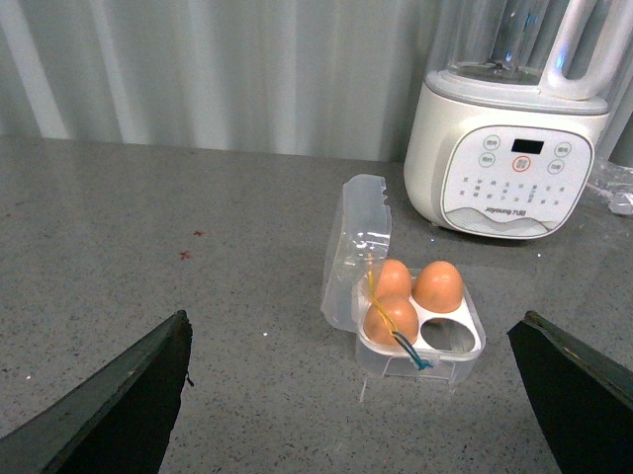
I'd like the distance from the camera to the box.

0.302 m

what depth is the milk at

milk not found

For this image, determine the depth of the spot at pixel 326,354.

0.328 m

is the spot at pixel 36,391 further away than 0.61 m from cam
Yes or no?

no

